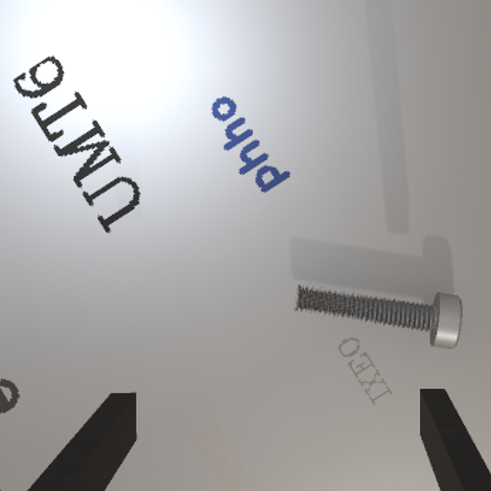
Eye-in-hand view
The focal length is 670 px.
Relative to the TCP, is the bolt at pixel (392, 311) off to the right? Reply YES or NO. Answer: YES
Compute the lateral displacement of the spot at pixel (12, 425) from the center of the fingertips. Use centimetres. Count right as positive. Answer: -8.3
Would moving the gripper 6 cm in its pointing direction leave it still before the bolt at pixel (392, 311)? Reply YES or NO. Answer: NO
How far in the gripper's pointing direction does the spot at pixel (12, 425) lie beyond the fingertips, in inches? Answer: 1.5
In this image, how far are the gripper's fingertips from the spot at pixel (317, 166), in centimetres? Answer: 7.1
